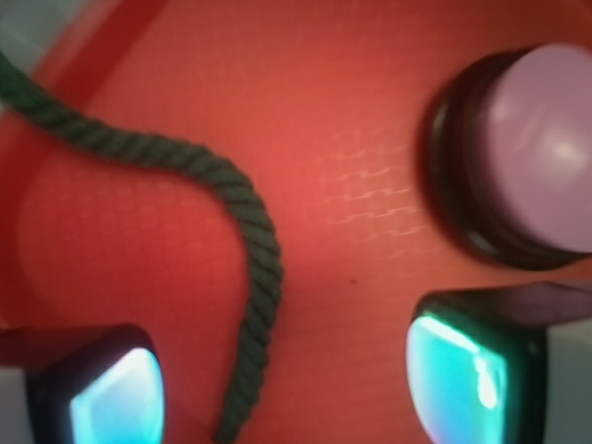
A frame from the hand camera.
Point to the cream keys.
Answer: Not in the image
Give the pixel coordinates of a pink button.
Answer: (554, 150)
